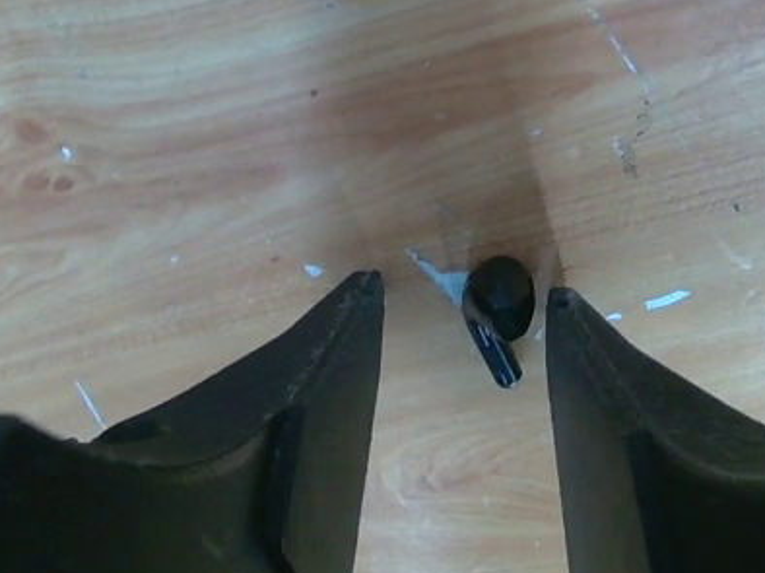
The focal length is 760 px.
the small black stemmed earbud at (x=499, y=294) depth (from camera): 144 mm
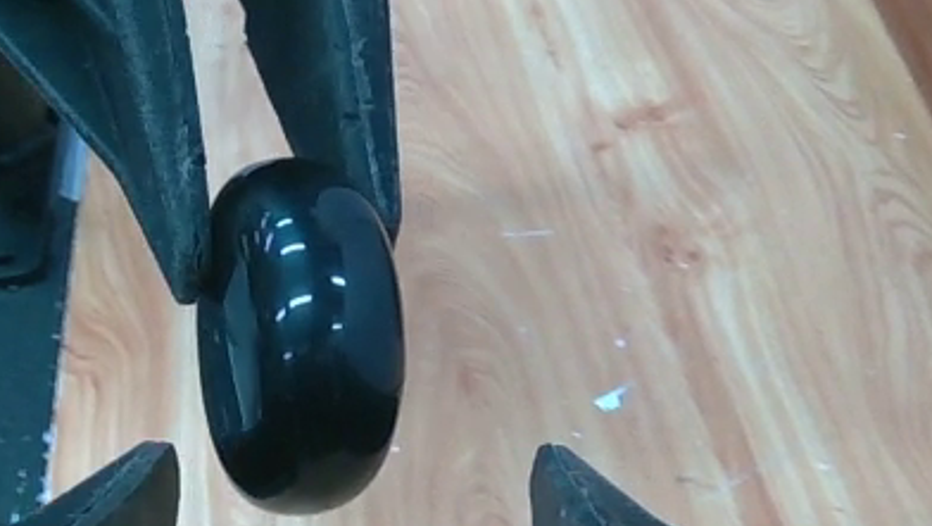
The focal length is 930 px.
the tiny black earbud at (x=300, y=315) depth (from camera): 110 mm
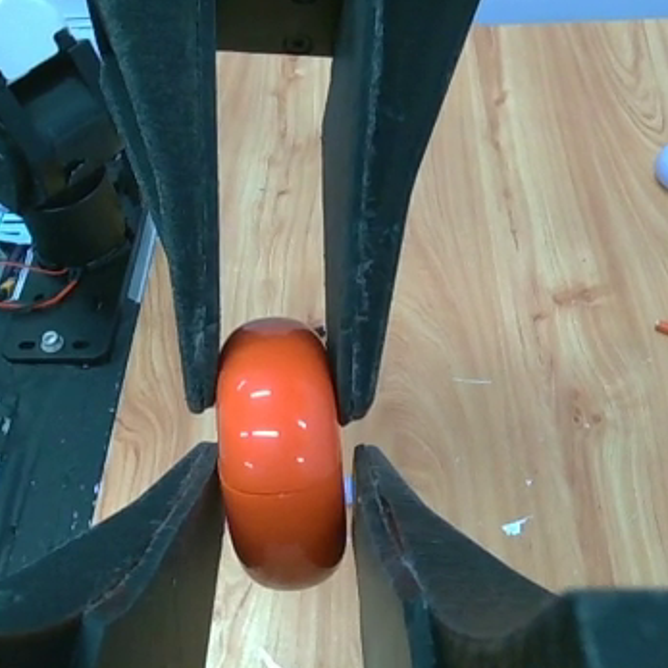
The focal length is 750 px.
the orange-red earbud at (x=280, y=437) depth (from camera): 111 mm
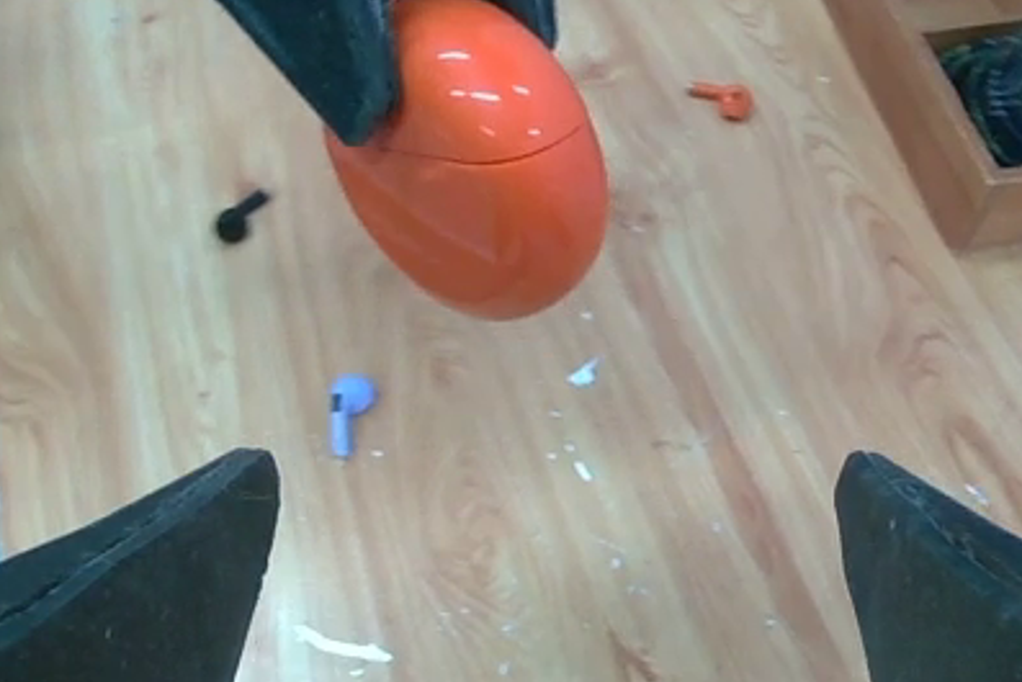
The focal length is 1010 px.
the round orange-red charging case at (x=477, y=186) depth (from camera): 129 mm
